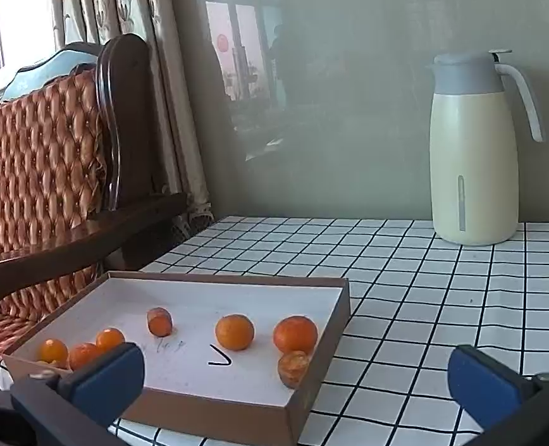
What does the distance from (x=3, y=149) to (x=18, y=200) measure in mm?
157

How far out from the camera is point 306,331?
1.444 ft

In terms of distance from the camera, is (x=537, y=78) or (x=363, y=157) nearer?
(x=537, y=78)

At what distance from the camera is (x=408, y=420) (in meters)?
0.339

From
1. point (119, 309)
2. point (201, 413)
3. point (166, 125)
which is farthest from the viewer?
point (166, 125)

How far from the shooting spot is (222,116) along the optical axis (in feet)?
3.047

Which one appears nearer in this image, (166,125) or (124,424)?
(124,424)

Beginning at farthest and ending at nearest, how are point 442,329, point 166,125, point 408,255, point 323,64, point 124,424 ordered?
point 166,125, point 323,64, point 408,255, point 442,329, point 124,424

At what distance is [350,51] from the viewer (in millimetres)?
766

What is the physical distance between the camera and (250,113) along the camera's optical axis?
898 mm

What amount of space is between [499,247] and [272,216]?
18.09 inches

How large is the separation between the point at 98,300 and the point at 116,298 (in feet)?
0.086

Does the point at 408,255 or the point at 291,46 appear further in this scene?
the point at 291,46

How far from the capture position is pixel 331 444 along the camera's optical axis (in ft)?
1.081

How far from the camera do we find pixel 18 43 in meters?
1.310

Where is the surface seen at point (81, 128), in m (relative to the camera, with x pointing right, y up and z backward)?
(-0.379, 0.186, -0.858)

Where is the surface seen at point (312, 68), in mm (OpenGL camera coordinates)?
(65, 275, -808)

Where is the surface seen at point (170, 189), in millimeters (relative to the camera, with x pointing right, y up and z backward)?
(-215, 70, -962)

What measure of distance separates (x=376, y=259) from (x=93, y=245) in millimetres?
441

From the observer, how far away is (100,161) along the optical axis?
850 millimetres

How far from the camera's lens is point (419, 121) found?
29.39 inches

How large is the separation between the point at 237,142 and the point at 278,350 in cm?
55.4

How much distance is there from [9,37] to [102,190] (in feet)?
3.070
